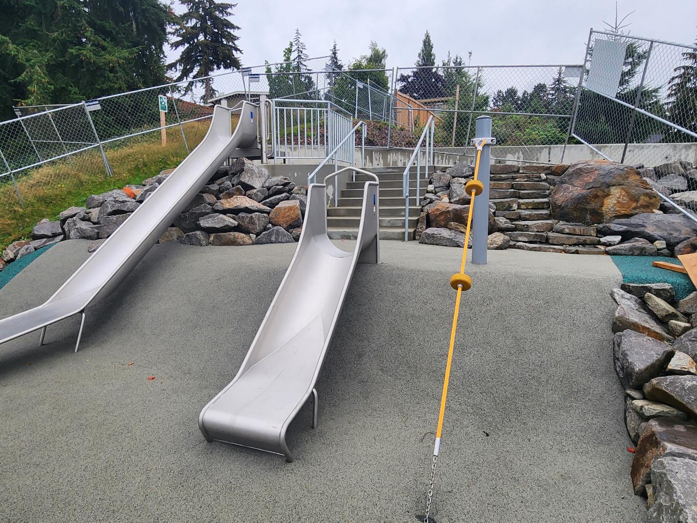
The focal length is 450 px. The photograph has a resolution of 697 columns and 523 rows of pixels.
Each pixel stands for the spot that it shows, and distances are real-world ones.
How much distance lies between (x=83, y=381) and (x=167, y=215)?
2481 mm

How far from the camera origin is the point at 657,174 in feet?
25.4

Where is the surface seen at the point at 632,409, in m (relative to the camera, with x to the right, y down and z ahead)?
(1.77, 0.93, 2.89)

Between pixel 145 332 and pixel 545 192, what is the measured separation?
21.2 feet

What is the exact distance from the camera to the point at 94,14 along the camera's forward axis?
1778 cm

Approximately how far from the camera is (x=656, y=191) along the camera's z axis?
6566 mm

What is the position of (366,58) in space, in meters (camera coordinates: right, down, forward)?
(1.66, -19.45, 42.84)

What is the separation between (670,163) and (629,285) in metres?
5.04

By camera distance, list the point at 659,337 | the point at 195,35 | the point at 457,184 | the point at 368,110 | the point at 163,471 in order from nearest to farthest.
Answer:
the point at 163,471
the point at 659,337
the point at 457,184
the point at 368,110
the point at 195,35

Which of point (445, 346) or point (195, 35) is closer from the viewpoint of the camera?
point (445, 346)

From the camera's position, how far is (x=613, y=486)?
2.45 meters

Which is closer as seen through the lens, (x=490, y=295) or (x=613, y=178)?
(x=490, y=295)

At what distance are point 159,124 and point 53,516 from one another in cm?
998

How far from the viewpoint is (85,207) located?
786cm

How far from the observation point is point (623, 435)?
286 centimetres

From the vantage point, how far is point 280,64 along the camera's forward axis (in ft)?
41.0

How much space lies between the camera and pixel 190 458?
2.59m

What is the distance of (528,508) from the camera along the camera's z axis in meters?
2.29

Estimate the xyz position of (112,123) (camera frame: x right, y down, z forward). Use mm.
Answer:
(-5303, -3082, 9699)

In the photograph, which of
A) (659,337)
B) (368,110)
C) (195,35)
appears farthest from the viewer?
(195,35)

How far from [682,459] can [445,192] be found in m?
6.29

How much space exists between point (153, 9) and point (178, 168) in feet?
56.6

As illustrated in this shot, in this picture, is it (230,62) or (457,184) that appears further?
(230,62)
